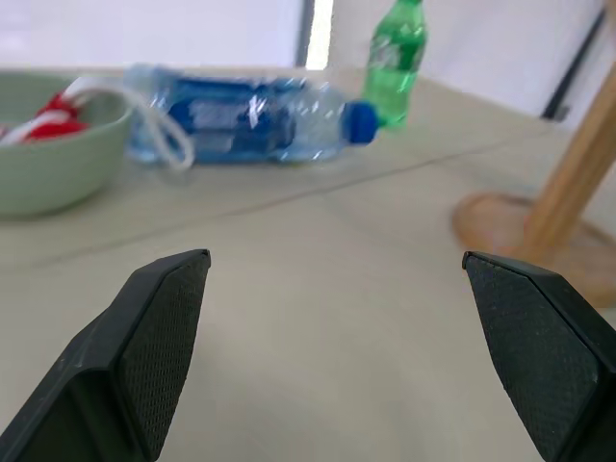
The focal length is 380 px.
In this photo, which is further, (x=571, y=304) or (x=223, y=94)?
(x=223, y=94)

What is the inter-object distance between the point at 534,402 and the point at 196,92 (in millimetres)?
281

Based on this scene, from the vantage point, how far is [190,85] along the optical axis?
281 millimetres

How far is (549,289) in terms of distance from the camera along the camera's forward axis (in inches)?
2.79

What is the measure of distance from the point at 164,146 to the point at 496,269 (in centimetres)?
24.1

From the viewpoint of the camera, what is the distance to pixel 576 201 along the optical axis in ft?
0.821

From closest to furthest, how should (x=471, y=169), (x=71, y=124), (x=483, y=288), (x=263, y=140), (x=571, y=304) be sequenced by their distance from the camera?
(x=571, y=304) → (x=483, y=288) → (x=71, y=124) → (x=263, y=140) → (x=471, y=169)

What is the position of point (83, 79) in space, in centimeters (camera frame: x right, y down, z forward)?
(-15.2, -10.4, 25.2)

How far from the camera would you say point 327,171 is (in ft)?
1.146

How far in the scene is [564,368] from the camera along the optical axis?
0.064 meters

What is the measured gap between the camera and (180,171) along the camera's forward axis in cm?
30.6

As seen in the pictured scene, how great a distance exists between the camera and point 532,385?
7.2cm

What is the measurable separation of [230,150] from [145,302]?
26.1 cm

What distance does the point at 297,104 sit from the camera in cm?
31.4

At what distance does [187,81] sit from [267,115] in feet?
0.212

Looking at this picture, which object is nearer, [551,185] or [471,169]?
[551,185]

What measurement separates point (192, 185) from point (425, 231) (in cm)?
18.2

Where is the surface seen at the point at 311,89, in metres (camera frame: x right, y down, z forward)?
(0.002, -0.123, 0.322)

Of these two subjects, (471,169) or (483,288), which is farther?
(471,169)

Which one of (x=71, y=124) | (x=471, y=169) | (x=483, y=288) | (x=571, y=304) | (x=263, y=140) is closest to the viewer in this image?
(x=571, y=304)

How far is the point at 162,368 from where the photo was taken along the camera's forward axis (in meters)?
0.070

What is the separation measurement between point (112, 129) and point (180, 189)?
0.067 meters

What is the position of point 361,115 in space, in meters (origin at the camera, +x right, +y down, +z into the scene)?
(0.049, -0.109, 0.353)
